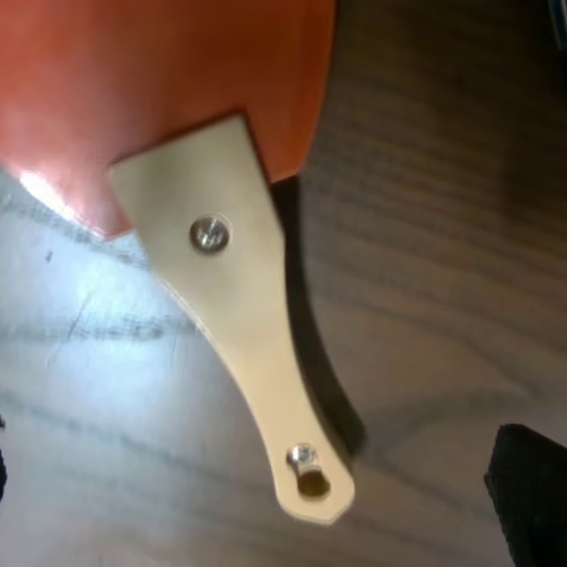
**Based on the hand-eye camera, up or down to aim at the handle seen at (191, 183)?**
up

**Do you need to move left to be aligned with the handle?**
yes

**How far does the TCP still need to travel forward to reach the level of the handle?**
~4.6 cm

